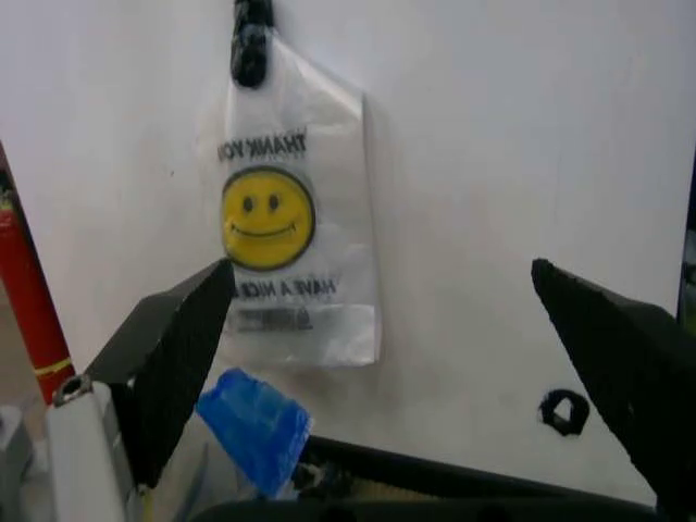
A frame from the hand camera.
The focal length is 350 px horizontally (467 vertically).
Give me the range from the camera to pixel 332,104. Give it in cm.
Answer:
I'd say 48.4 centimeters.
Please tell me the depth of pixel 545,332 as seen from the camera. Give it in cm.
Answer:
The depth is 47.1 centimeters.
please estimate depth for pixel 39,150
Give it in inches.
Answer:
About 31.4 inches from the camera.
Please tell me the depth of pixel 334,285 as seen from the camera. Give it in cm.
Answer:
That's 53.5 centimeters.
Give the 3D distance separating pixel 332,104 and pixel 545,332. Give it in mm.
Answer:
About 368 millimeters, straight-line.
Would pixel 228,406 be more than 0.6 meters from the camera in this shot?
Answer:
No.
